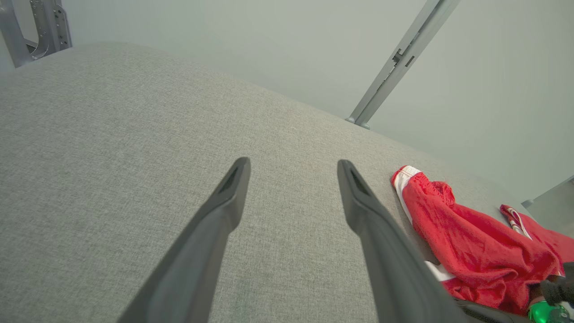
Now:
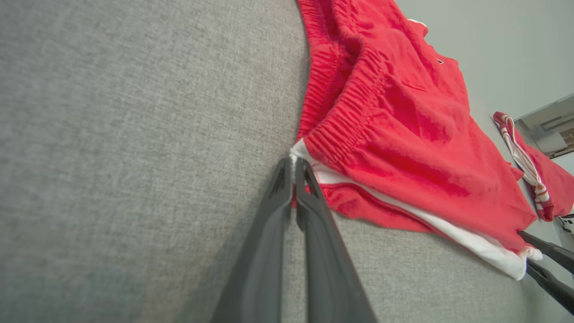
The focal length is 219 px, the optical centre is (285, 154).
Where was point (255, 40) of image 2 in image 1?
[279, 223]
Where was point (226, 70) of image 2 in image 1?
[264, 249]
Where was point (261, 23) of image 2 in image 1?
[281, 210]
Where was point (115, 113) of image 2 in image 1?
[217, 288]
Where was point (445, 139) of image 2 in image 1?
hidden
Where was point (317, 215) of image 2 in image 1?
moved
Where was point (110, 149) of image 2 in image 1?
[216, 307]
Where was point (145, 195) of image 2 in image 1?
out of view
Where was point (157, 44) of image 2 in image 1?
[232, 244]
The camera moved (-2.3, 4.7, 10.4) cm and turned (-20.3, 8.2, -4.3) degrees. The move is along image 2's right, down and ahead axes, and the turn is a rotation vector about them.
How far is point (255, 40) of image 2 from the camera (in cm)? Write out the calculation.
Match in image 1: (279, 223)
Lens distortion: small
Corrected for the turn = (279, 223) rotated by (20.3, -8.2, 4.3) degrees = (246, 142)
Shift in y = 142 − 40 = 102 px
Pixels from centre = 142 − 154 = -12 px
Depth = (focal length × move down − pixels from centre × move ahead) / shift = (219 × 4.7 − (-12) × 10.4) / 102 = (1029.3 − (-124.8)) / 102 = 1154.1 / 102 = 11.3 cm
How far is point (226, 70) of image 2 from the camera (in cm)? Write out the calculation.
Match in image 1: (264, 249)
Lens distortion: small
Corrected for the turn = (264, 249) rotated by (20.3, -8.2, 4.3) degrees = (231, 164)
Shift in y = 164 − 70 = 94 px
Pixels from centre = 164 − 154 = 10 px
Depth = (focal length × move down − pixels from centre × move ahead) / shift = (219 × 4.7 − 10 × 10.4) / 94 = (1029.3 − 104) / 94 = 925.3 / 94 = 9.8 cm
